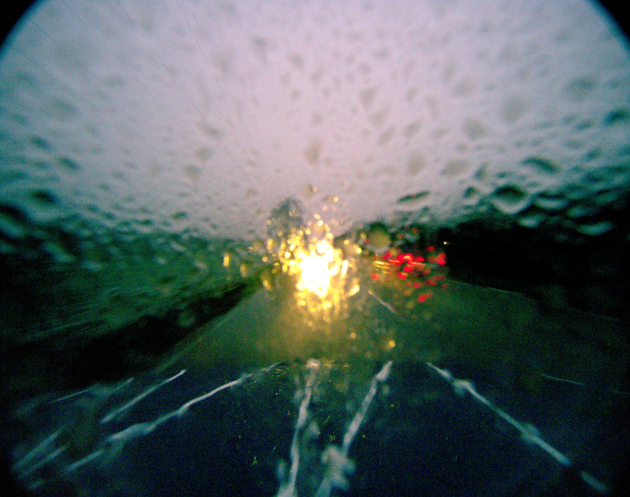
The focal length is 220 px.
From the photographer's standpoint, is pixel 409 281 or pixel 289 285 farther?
pixel 289 285

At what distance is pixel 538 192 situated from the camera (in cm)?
1008

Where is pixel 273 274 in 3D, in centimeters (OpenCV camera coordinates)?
(-280, 154, 1456)

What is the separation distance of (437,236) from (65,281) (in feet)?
68.6

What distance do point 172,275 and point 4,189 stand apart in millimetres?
33618

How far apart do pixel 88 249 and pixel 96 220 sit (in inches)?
25.3

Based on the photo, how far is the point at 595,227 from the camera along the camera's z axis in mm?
9222

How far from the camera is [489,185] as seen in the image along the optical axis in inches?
768

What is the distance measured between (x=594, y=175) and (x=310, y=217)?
3721 cm

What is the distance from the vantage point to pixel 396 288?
347 inches

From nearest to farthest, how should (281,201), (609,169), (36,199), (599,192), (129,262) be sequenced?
1. (36,199)
2. (609,169)
3. (599,192)
4. (281,201)
5. (129,262)

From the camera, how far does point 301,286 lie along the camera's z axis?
973 centimetres

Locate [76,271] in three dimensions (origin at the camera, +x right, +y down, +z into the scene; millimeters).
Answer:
(-4788, 415, 4426)

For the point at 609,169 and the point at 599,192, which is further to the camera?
the point at 599,192

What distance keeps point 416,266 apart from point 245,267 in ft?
135

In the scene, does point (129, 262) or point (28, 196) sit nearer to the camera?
point (28, 196)

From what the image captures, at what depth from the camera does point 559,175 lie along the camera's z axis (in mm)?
9510

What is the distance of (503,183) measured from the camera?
18.2m

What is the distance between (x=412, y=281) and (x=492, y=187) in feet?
64.5

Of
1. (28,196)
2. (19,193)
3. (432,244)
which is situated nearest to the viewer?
(28,196)

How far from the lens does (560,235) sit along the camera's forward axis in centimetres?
909

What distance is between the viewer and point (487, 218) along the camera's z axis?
14291mm

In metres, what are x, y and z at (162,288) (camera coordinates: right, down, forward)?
(-15.42, 3.75, 22.16)
